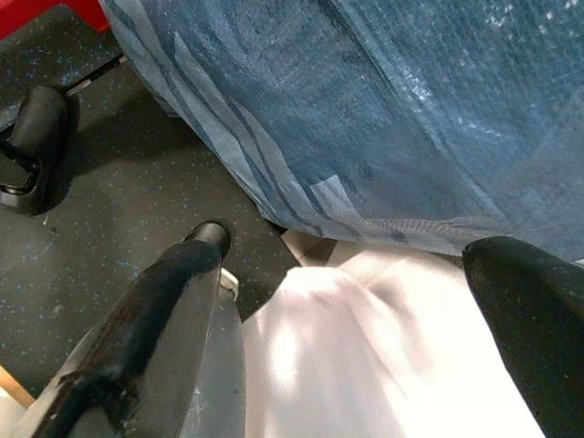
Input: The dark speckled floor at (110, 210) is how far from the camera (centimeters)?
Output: 60.1
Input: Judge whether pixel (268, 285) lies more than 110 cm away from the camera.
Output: no
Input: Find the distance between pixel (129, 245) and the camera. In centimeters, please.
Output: 61.2
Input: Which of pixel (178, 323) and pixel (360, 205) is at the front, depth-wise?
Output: pixel (178, 323)
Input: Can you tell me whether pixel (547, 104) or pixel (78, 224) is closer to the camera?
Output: pixel (547, 104)
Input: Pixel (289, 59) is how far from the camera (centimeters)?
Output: 16.5
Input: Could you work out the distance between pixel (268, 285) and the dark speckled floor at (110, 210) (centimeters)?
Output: 29.3
